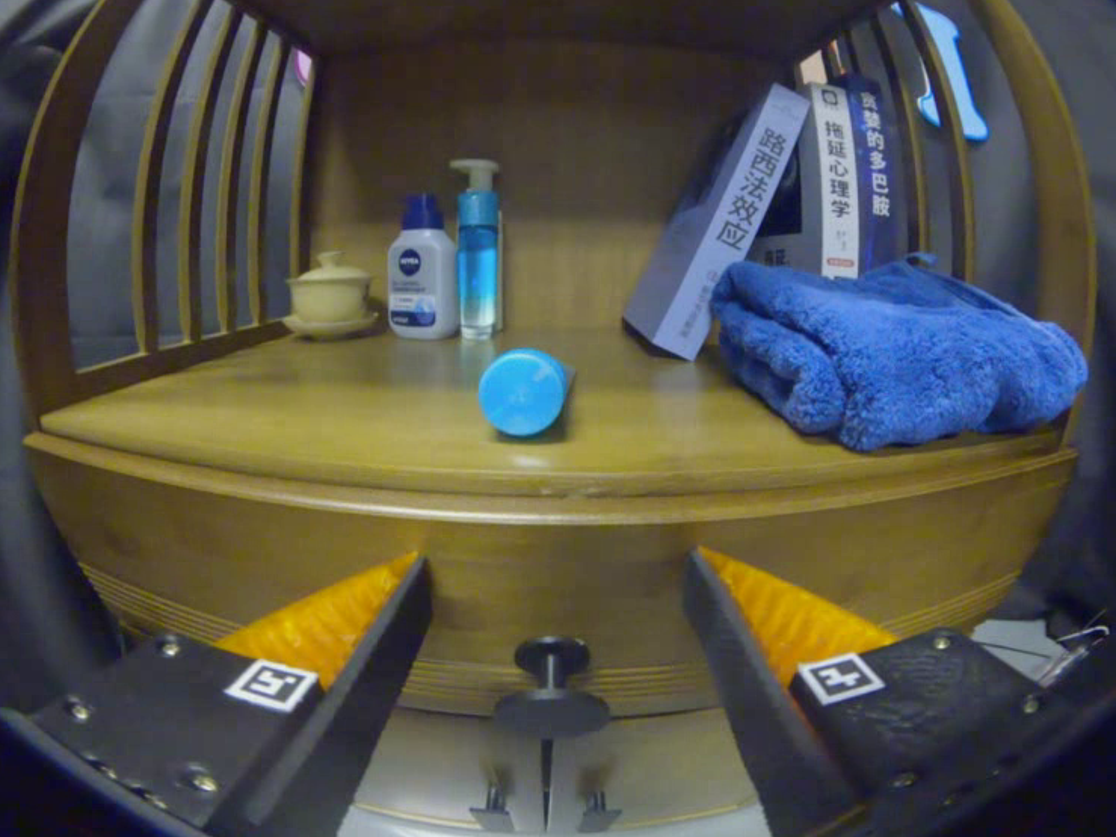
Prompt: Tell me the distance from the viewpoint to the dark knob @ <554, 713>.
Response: about 0.113 metres

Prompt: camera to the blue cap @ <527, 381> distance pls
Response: about 0.174 metres

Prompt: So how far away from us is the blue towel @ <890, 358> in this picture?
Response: about 0.151 metres

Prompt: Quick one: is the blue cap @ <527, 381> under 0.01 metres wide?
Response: no

